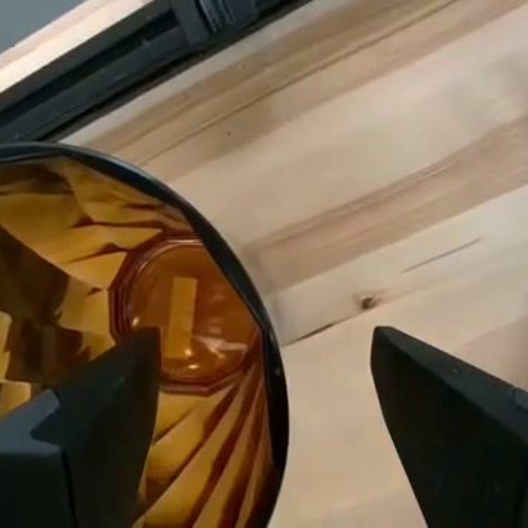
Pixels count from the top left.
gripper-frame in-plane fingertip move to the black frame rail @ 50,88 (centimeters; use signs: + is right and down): [-8, -6]
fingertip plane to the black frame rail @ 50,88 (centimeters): 10
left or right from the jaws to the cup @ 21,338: left
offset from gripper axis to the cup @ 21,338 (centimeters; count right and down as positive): [-9, 4]
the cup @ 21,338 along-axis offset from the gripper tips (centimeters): 7
